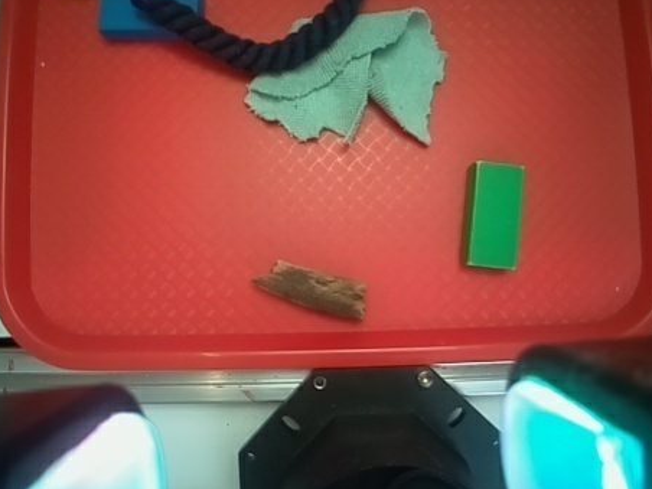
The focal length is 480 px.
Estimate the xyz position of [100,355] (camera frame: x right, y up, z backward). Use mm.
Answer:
(-128, -63, -267)

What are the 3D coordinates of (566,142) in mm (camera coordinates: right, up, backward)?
(149, 64, -289)

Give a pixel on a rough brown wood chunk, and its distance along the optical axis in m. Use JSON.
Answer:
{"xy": [315, 289], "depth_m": 0.271}

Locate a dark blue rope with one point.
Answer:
(269, 55)

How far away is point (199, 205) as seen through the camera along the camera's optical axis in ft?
0.94

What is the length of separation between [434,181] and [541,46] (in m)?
0.11

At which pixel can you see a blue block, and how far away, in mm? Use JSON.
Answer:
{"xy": [119, 19], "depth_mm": 281}

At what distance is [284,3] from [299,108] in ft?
0.23

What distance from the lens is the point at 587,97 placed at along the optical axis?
0.29 metres

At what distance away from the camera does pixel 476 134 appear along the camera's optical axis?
289 millimetres

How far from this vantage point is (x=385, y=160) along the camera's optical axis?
287 mm

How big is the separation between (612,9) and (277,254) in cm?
26.8

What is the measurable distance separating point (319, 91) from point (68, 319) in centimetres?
20.2

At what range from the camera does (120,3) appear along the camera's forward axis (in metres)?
0.28

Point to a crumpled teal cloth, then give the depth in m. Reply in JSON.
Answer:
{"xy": [354, 74], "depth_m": 0.282}

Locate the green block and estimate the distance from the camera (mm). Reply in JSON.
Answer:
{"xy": [494, 214], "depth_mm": 277}

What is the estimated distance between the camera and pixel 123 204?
0.28m

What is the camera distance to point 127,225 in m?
0.28

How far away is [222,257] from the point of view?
0.28 m
